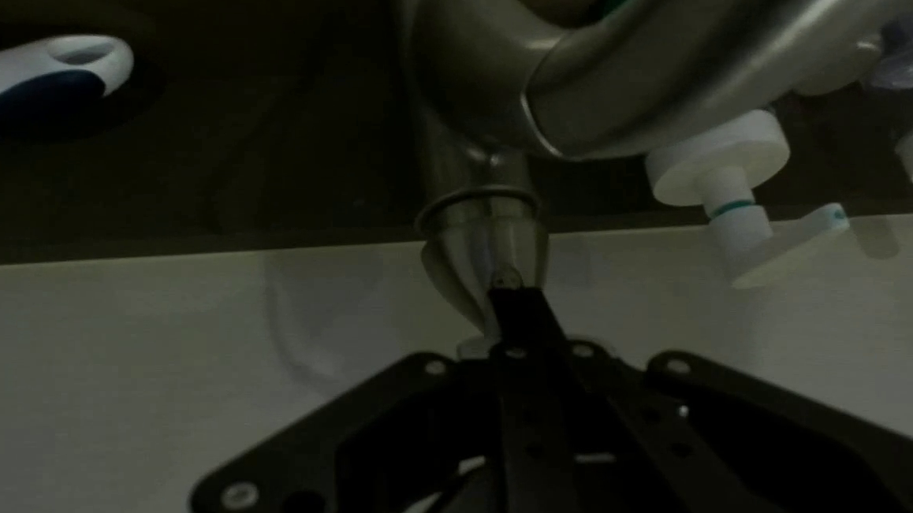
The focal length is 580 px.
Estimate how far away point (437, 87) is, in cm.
21.1
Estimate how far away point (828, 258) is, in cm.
34.6
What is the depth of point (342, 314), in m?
0.32
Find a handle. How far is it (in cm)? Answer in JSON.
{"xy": [35, 80], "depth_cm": 26.0}
